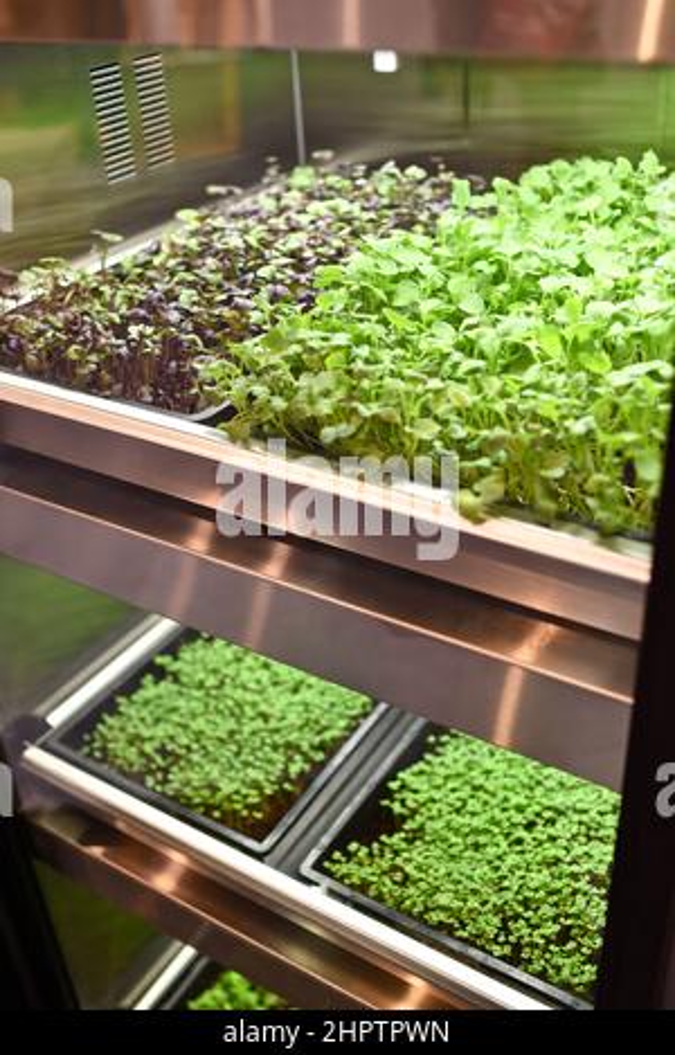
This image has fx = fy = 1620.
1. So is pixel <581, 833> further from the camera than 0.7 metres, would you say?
yes
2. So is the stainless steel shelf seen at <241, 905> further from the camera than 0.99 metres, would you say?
yes
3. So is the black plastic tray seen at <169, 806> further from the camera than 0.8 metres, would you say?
yes
